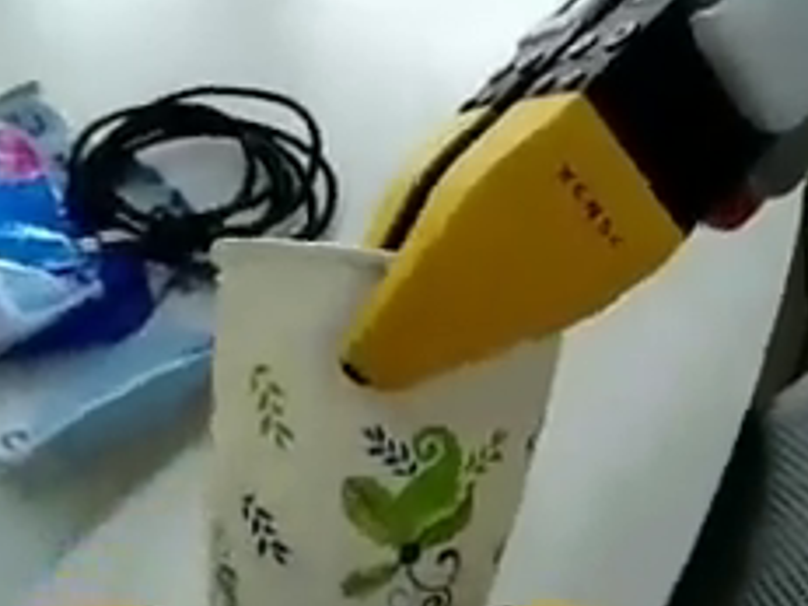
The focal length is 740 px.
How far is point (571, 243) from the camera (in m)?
0.093
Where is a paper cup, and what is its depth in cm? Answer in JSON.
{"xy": [358, 506], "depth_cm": 11.3}
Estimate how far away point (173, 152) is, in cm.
33.7
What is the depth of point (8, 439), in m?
0.203
